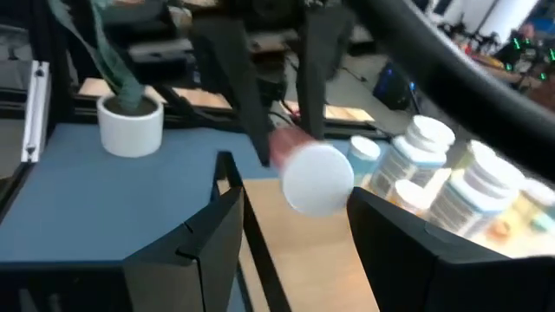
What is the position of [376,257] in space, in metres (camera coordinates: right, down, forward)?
(0.031, 0.031, 0.084)

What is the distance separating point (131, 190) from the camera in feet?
1.32

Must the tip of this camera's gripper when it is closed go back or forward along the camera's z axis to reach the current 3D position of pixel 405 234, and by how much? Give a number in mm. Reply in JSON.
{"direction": "back", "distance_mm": 40}

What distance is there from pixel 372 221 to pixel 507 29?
4.75 m

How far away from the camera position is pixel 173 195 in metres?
0.41

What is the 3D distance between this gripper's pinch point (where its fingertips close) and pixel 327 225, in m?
0.14

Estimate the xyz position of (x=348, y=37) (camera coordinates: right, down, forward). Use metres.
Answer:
(0.041, -0.064, 0.154)

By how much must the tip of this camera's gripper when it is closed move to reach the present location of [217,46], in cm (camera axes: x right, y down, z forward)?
(-3.9, -7.3, 3.2)

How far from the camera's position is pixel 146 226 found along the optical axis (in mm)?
362

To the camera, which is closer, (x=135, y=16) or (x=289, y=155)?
(x=289, y=155)

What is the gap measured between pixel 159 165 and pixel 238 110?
36.0cm

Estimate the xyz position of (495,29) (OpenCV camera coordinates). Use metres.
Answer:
(2.848, -1.615, 3.575)

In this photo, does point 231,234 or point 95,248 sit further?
point 95,248

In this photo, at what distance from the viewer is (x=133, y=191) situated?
1.311 feet

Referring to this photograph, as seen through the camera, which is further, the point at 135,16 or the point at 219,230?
the point at 135,16

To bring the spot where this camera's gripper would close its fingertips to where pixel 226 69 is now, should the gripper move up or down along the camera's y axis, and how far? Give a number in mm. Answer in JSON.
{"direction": "up", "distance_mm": 61}

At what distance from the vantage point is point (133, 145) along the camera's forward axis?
1.460ft

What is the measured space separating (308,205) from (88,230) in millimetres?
341

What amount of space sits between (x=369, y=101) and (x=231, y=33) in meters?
3.60

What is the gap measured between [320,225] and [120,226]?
0.850ft

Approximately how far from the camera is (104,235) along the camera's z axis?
33.7 centimetres

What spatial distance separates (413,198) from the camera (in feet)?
0.66

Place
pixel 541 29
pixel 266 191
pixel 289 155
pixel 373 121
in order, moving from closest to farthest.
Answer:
pixel 289 155, pixel 266 191, pixel 373 121, pixel 541 29

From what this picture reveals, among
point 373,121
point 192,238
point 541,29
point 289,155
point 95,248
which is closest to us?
point 192,238

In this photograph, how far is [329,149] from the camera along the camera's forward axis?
0.10 m

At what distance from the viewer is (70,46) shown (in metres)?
0.43

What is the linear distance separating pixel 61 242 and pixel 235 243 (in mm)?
329
